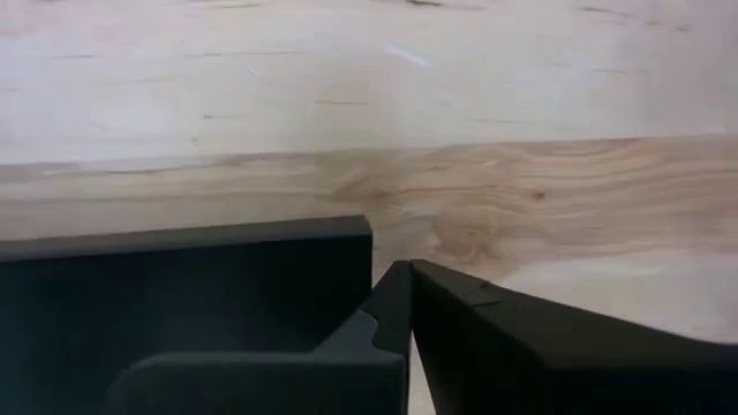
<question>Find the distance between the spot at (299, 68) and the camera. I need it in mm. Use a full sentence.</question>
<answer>The distance from the camera to the spot at (299, 68) is 104 mm.</answer>
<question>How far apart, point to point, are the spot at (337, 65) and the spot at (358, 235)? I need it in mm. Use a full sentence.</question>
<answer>From the spot at (337, 65) to the spot at (358, 235) it is 49 mm.</answer>
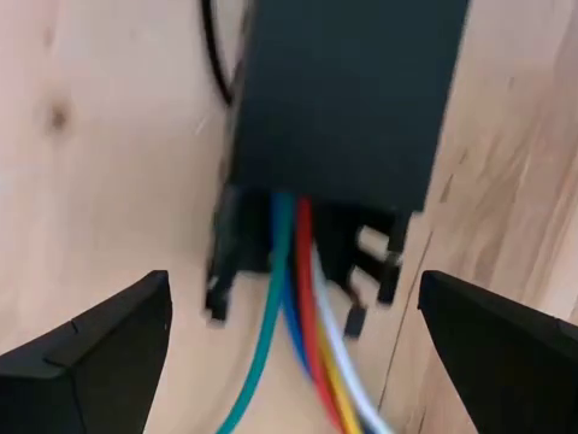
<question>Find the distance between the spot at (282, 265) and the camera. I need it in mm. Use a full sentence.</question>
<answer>The distance from the camera to the spot at (282, 265) is 140 mm.</answer>
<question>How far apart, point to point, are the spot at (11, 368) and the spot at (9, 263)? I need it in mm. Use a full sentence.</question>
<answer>From the spot at (11, 368) to the spot at (9, 263) it is 88 mm.</answer>
